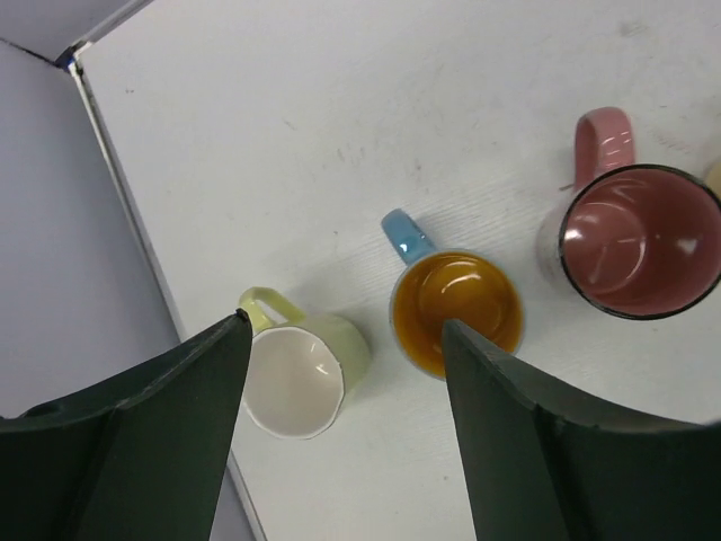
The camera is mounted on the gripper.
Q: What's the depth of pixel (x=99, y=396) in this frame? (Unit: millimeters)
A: Roughly 82 mm from the viewpoint.
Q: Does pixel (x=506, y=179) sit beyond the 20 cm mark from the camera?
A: Yes.
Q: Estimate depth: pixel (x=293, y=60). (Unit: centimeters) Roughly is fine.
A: 42 cm from the camera.
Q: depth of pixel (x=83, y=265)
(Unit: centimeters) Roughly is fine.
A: Pixel (x=83, y=265) sits about 43 cm away.
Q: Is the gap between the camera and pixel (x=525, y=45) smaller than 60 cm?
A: Yes.
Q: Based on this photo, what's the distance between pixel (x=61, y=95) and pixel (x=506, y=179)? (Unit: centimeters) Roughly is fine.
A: roughly 49 cm
